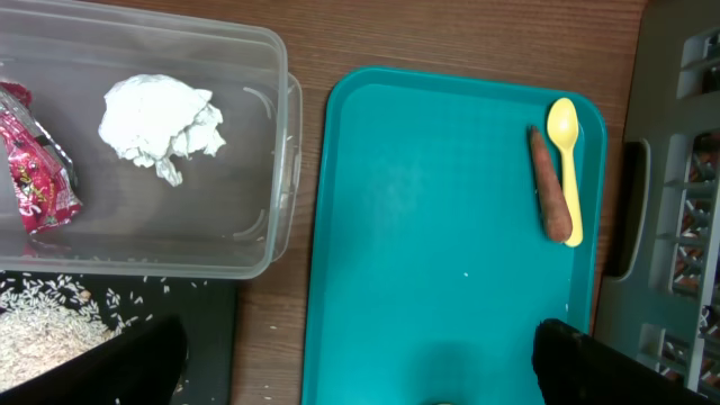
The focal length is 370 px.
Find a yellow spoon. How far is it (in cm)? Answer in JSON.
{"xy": [564, 131], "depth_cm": 38.9}
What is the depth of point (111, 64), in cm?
34.4
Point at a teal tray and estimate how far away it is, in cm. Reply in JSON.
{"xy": [441, 277], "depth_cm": 38.7}
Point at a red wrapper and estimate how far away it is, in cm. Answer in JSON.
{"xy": [48, 203], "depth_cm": 31.0}
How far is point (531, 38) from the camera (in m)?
0.399
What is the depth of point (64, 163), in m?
0.315
